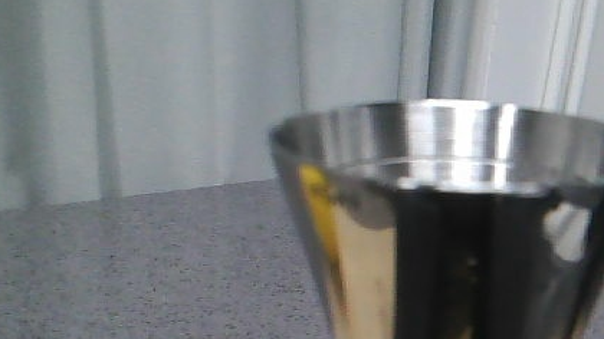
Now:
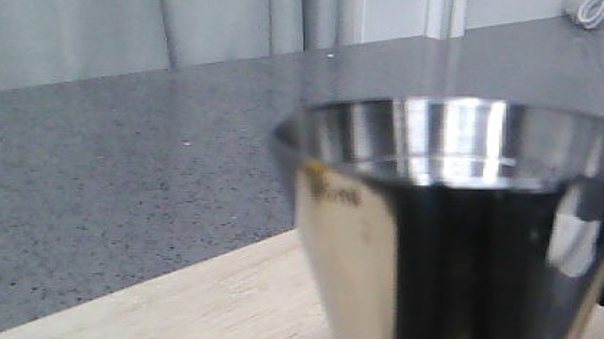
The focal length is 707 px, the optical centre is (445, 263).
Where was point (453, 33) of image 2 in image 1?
hidden
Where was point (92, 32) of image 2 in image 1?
[243, 143]
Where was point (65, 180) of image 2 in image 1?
[216, 280]
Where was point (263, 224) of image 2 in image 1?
hidden
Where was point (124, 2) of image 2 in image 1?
[272, 118]
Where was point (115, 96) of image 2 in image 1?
[258, 202]
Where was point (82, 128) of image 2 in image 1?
[230, 231]
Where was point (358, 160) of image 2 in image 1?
moved
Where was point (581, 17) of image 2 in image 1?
out of view
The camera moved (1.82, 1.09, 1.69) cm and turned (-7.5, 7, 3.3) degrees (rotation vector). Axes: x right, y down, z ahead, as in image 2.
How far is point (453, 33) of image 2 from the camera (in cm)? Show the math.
In image 1: hidden, so can't triangulate
Depth: about 91.2 cm
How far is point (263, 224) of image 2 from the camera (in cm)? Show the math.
In image 1: hidden, so can't triangulate
Depth: about 39.0 cm
